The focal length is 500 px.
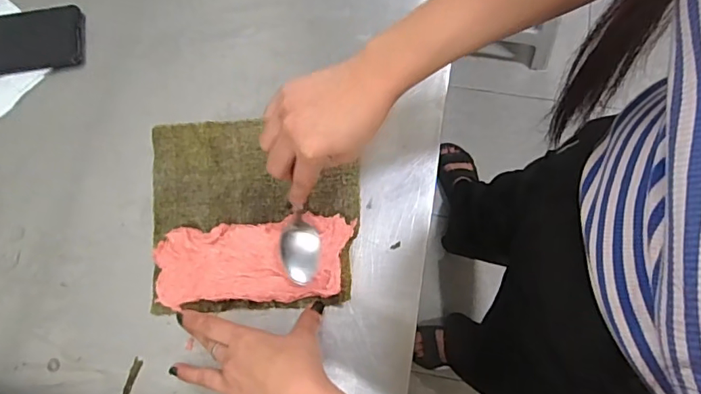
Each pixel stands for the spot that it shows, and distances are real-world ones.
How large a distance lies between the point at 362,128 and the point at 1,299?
15.10 inches

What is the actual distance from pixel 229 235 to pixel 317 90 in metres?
0.173

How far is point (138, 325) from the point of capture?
17.79 inches

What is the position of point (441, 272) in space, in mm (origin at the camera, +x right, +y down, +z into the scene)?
(229, 190, 1245)

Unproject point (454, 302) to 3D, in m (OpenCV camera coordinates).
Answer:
(0.255, 0.260, 1.217)

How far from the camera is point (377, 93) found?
36.4cm

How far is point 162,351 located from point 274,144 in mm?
216

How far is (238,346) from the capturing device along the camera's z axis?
383 mm

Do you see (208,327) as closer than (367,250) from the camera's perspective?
Yes

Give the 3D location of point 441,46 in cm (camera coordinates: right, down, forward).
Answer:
(6.5, -10.8, 35.5)

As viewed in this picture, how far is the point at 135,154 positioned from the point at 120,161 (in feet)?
0.056

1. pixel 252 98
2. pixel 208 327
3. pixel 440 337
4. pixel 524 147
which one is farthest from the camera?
pixel 524 147

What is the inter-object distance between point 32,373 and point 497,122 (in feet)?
3.988

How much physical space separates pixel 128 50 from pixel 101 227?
0.689 feet

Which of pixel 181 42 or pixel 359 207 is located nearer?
pixel 359 207

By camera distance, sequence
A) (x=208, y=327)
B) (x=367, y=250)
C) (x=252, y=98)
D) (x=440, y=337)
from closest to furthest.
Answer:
(x=208, y=327) → (x=367, y=250) → (x=252, y=98) → (x=440, y=337)

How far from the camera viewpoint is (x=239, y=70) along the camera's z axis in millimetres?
541

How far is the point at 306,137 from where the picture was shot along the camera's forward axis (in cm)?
36.2

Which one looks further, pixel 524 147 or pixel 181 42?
pixel 524 147

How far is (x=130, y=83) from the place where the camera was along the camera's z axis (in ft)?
1.789

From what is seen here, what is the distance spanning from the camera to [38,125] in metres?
0.534

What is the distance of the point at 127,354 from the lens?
1.451ft

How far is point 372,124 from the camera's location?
0.369m
